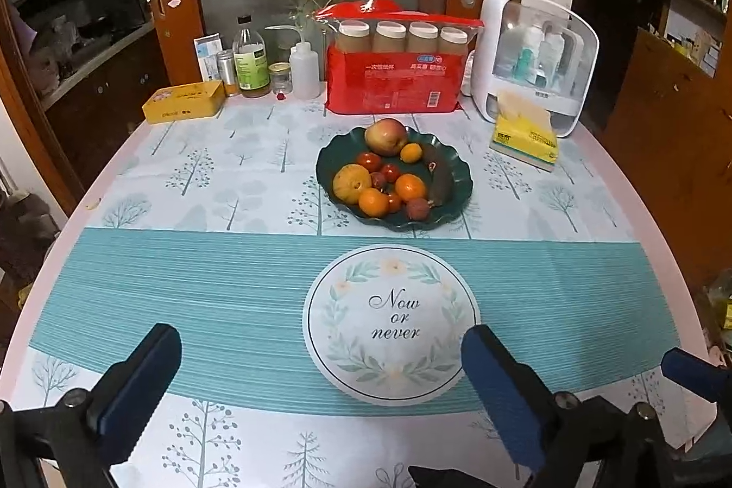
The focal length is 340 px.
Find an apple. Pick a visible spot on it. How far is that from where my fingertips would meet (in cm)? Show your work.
Where the fingertips would meet: pixel (316, 320), depth ≈ 13.1 cm
Apple: pixel (386, 137), depth ≈ 50.8 cm
Forward = object depth − fingertip depth = 50.8 − 13.1 = 37.7 cm
Right of the fingertips ≈ 11.0 cm
Down from the fingertips ≈ -18.7 cm
Total distance = √(forward² + right² + down²) = √(37.7² + 11.0² + (-18.7)²) = 43.5 cm
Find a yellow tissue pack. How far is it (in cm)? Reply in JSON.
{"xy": [526, 137], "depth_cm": 51.3}
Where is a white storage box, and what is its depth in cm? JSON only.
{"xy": [534, 63], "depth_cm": 53.9}
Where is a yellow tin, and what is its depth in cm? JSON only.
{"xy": [184, 101], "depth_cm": 66.6}
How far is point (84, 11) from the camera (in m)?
1.496
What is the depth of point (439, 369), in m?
0.317
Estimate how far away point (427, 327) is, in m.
0.351
